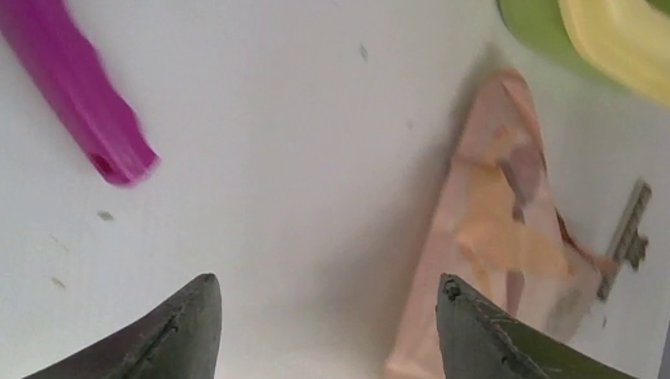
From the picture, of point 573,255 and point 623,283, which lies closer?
point 573,255

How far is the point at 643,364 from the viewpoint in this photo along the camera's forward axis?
71.7 centimetres

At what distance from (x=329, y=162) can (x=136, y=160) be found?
0.124 metres

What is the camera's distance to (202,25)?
0.908ft

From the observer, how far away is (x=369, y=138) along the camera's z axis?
357 mm

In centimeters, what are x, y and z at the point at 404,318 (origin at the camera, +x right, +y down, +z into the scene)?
(4.2, 7.7, 33.0)

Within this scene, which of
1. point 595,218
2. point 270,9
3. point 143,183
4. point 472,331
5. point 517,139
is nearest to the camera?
point 472,331

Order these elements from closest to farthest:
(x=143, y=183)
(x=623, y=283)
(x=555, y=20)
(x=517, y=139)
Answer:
(x=143, y=183) → (x=555, y=20) → (x=517, y=139) → (x=623, y=283)

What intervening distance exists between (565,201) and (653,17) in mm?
210

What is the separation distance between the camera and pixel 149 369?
0.086m

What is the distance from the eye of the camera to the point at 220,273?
0.983 ft

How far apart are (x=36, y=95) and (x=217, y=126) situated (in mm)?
84

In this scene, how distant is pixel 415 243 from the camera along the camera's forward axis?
398 mm

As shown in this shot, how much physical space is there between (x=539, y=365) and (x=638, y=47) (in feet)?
1.155

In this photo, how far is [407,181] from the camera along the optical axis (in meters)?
0.384

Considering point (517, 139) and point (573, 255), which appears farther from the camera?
point (573, 255)

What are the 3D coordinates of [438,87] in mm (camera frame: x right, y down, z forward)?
(72, -71, 392)

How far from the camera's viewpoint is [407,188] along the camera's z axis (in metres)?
0.385

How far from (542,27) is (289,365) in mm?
284

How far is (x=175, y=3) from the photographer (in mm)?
267

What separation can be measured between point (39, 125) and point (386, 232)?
0.728ft

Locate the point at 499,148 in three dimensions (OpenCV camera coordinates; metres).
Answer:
(0.116, -0.028, 0.394)

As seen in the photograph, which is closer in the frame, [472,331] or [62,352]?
[472,331]
